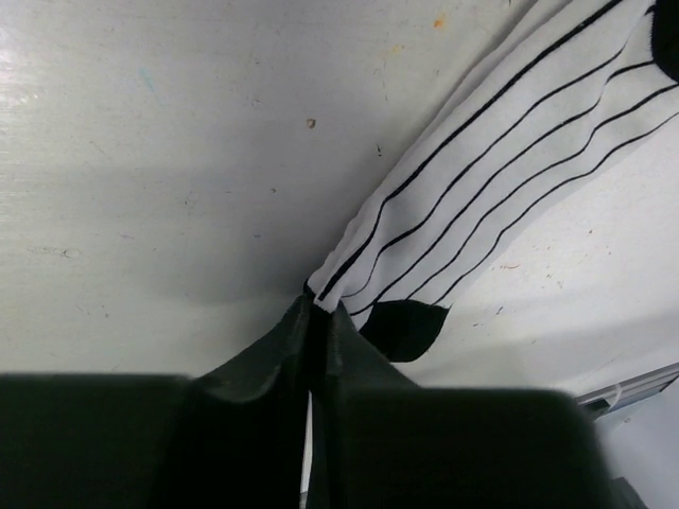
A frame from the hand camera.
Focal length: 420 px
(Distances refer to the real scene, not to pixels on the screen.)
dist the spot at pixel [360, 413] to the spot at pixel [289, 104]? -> 9.5 cm
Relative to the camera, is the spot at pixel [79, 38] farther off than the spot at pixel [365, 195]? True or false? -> false
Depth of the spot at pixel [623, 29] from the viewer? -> 13.0 cm
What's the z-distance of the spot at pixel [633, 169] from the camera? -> 19.6 cm
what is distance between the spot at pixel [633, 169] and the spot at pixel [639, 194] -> 2.5 cm
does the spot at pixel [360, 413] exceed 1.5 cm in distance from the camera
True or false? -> true
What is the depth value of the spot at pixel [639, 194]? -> 21.3 cm
